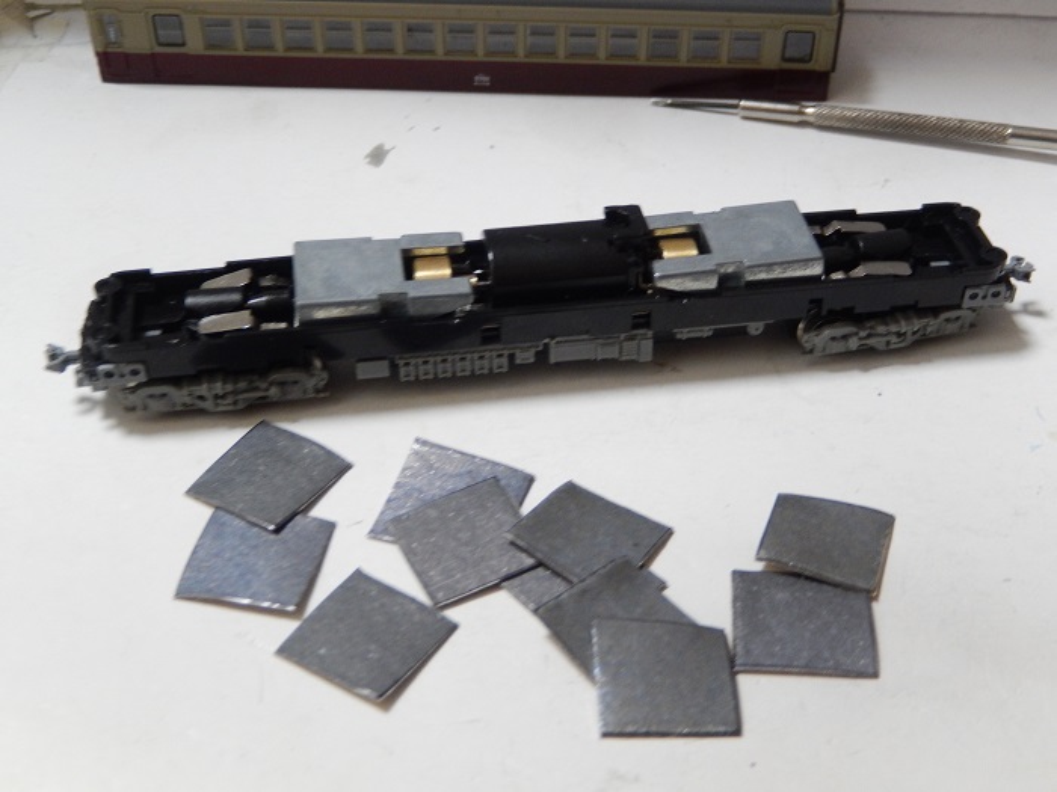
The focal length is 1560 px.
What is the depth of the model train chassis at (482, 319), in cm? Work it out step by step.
Edge pixels: (49, 356), (1032, 263)
Real size ≈ 13.1 cm
Apparent size = √((1032 - 49)² + (356 - 263)²) = 987 px
Distance from the camera = focal length · real size / apparent size = 1560 · 13.1 / 987 = 20.7 cm
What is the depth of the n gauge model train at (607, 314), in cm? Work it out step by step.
Edge pixels: (60, 356), (1032, 265)
Real size ≈ 12.9 cm
Apparent size = √((1032 - 60)² + (356 - 265)²) = 976 px
Distance from the camera = focal length · real size / apparent size = 1560 · 12.9 / 976 = 20.6 cm
